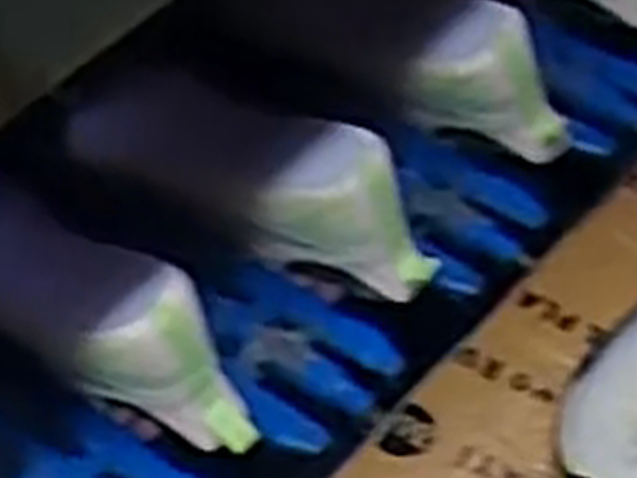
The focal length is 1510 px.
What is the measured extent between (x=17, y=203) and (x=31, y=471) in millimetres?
144

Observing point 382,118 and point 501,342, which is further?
point 382,118

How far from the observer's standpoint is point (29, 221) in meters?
0.800

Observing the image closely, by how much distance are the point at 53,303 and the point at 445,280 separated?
0.208 metres

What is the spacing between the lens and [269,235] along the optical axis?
81.0cm

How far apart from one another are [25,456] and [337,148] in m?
0.223

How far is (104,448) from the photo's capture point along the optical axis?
30.70 inches

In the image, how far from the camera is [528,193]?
2.792 feet

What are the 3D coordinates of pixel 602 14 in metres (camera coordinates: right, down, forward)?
(0.164, -0.130, 0.872)

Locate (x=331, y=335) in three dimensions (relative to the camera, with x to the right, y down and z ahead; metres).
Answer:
(0.007, 0.052, 0.816)

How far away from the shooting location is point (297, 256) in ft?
2.679

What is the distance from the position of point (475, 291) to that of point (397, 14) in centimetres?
16.0

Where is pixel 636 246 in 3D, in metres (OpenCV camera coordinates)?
(0.167, 0.004, 0.797)

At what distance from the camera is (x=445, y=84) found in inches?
31.52

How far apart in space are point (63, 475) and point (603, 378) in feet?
0.898

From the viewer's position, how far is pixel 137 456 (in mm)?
775

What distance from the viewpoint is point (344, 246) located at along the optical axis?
0.782 metres

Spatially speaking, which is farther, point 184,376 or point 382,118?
point 382,118

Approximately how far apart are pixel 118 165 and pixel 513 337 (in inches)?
9.04

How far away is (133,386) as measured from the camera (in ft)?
2.426
